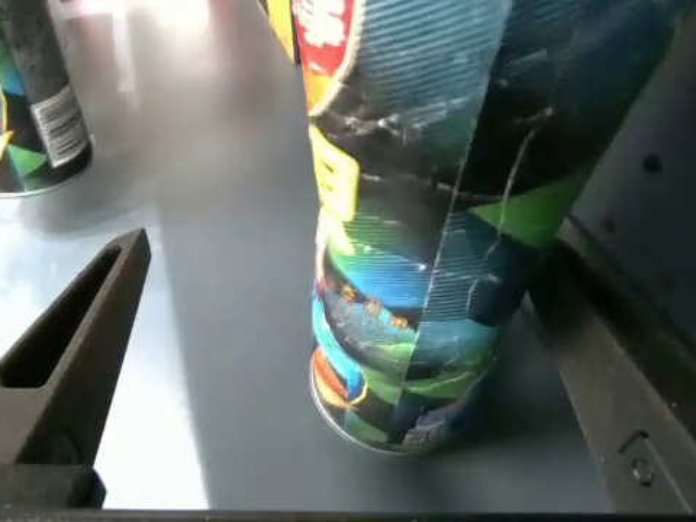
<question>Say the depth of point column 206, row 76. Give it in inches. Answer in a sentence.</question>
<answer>Seen from the camera, point column 206, row 76 lies at a depth of 14.6 inches.</answer>
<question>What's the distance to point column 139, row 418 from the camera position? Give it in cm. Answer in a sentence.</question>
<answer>The estimated depth of point column 139, row 418 from the camera is 20.4 centimeters.</answer>
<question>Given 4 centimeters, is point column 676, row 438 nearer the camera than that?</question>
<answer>no</answer>
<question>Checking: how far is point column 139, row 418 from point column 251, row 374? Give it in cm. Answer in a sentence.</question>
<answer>Measured in 3D, the distance from point column 139, row 418 to point column 251, row 374 is 5.3 centimeters.</answer>
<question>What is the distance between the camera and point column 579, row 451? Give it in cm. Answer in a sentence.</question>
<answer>Point column 579, row 451 lies at roughly 20.3 centimeters from the camera.</answer>
